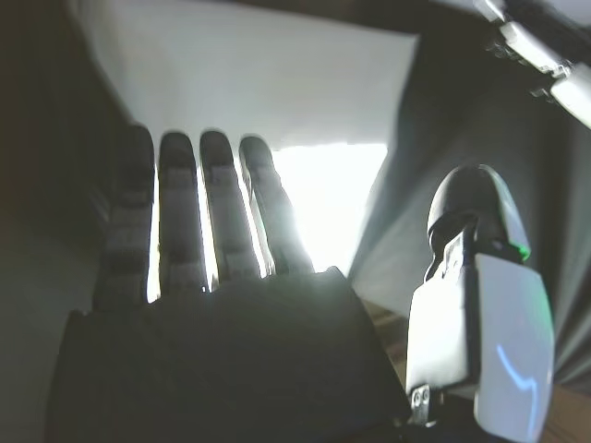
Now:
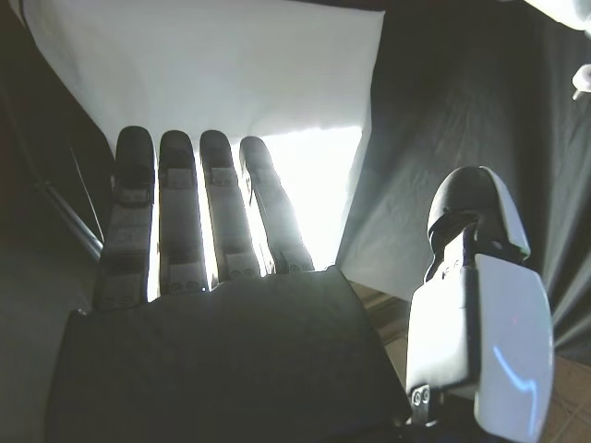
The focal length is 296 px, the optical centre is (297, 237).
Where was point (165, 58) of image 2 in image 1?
[207, 66]
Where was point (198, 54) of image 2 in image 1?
[237, 65]
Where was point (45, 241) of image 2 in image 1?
[77, 229]
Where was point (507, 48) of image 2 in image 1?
[537, 78]
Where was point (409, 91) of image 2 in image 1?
[436, 114]
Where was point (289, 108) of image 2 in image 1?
[318, 121]
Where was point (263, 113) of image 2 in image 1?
[293, 124]
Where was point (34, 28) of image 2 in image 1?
[90, 29]
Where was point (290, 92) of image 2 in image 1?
[320, 106]
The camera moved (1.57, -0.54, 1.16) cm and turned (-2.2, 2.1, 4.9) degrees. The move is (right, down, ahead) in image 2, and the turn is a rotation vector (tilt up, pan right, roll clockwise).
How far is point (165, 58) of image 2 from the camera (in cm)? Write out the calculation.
Match in image 1: (207, 66)
Lens distortion: too large to triangulate
Depth ~ 44.5 cm
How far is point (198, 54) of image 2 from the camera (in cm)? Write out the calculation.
Match in image 1: (237, 65)
Lens distortion: too large to triangulate
Depth ~ 46.3 cm
